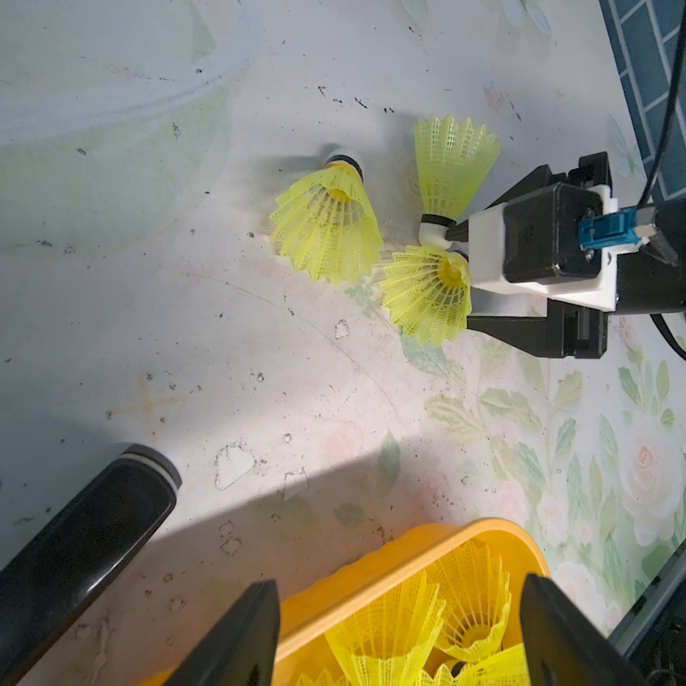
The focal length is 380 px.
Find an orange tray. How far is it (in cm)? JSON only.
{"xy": [322, 615], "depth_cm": 15.1}
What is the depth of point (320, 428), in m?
0.230
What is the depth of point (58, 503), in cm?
16.3
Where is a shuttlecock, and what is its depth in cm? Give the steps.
Location: (326, 220)
Endpoints: (291, 260), (368, 199)
Span in pixels = sqrt((368 - 291)**2 + (260 - 199)**2) = 98 px
True span ~ 5.9 cm
Distance from the camera = focal length * true span / span in pixels = 380 * 5.9 / 98 = 22.9 cm
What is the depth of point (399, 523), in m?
0.250
